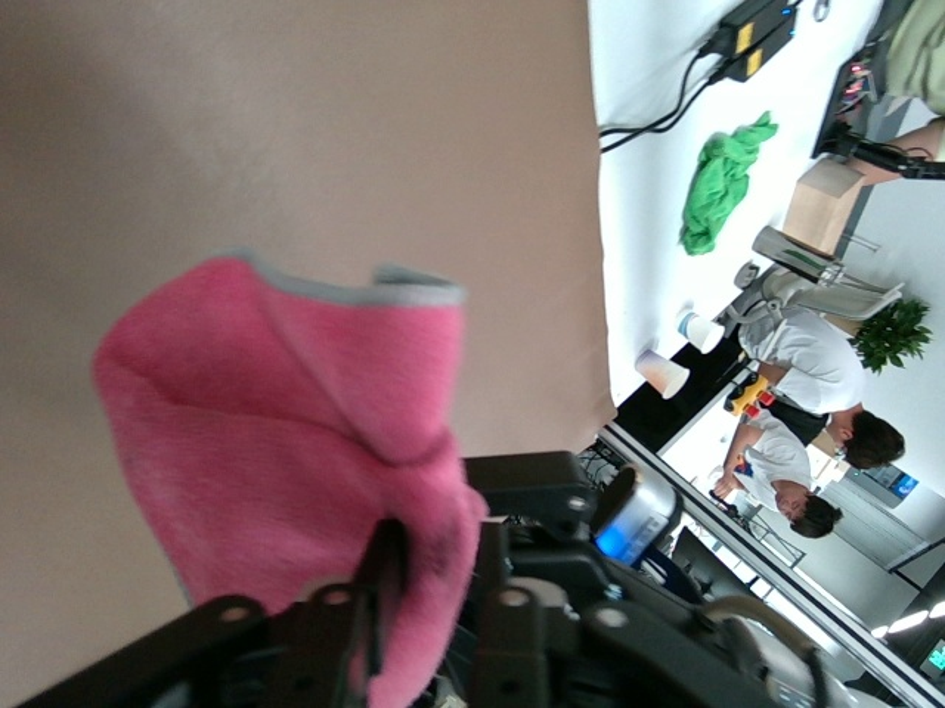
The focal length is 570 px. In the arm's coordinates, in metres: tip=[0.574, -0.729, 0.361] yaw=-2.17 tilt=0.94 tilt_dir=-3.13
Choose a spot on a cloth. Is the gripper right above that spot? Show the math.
Cloth: at (276, 404)
Spot straight below the gripper: (441, 576)
Gap right in the image ≈ -0.015 m
Gap up in the image ≈ 0.042 m
Image right, in the arm's axes = (cos(yaw), sin(yaw)) = (cos(-2.17), sin(-2.17)) = (-0.564, -0.826)
Image up, in the arm's axes = (-sin(yaw), cos(yaw)) = (0.826, -0.564)
Move = gap right × image right + gap up × image up = -0.015 × (-0.564, -0.826) + 0.042 × (0.826, -0.564) = (0.043, -0.011) m
Goal = tip + move = (0.574, -0.729) + (0.043, -0.011) = (0.617, -0.740) m
Distance to move = √(0.043² + (-0.011)²) = 0.044 m
Lined up (within 0.02 m)? 0.044 ≥ 0.02, so no
